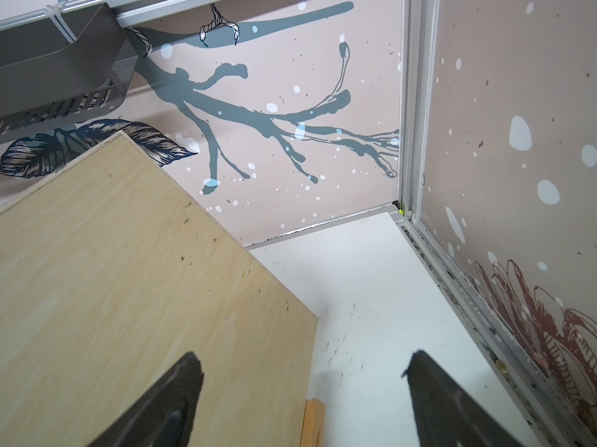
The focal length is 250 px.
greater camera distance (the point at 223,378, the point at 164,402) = the point at 223,378
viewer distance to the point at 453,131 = 37.0 cm
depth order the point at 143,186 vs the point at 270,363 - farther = the point at 270,363
